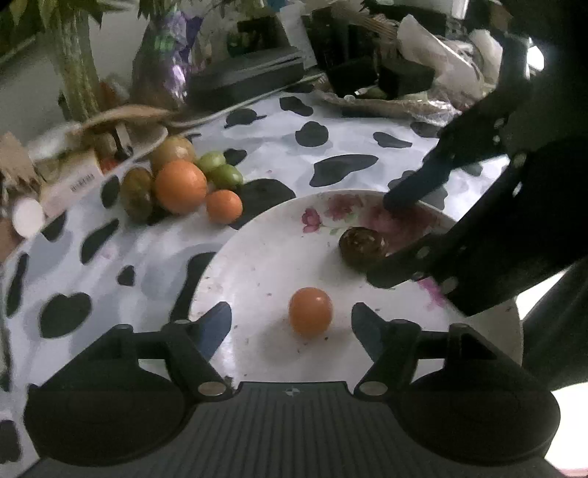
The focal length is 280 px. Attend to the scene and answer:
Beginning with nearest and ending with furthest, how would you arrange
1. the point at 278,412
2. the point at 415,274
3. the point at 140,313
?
the point at 278,412
the point at 415,274
the point at 140,313

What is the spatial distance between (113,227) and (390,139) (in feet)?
1.140

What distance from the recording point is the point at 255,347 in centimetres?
15.7

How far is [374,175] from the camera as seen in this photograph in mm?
261

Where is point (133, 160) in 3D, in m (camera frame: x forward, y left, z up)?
(0.317, 0.219, 0.116)

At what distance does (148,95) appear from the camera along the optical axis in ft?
1.223

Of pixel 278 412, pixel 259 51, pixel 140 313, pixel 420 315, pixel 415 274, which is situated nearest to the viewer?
pixel 278 412

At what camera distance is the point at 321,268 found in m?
0.194

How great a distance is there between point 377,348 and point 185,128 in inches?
16.38

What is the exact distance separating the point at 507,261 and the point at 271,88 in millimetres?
463

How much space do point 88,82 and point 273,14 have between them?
38.9 centimetres

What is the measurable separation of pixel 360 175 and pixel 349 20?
428 millimetres

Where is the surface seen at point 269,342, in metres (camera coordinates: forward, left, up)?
(0.160, 0.014, -0.059)

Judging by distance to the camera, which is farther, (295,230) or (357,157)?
(357,157)

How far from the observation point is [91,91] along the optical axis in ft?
1.091

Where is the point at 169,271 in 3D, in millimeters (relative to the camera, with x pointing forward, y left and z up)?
(207, 100, -22)

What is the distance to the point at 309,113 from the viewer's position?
37.3 centimetres

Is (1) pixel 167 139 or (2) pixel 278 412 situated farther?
(1) pixel 167 139

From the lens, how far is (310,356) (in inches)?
6.02

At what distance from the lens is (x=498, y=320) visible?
13.1 cm

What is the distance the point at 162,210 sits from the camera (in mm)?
259

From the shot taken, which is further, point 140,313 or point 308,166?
point 308,166

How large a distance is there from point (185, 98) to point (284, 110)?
17.4 centimetres
